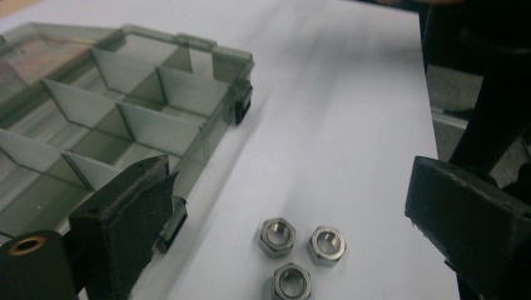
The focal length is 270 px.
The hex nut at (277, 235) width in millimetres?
21
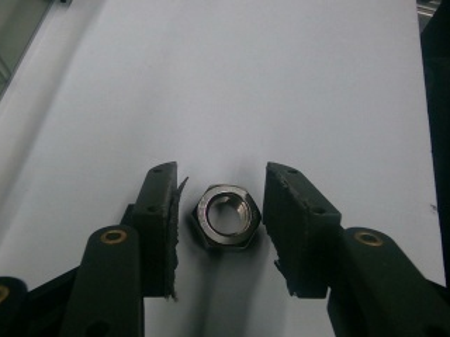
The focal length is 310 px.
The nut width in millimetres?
20
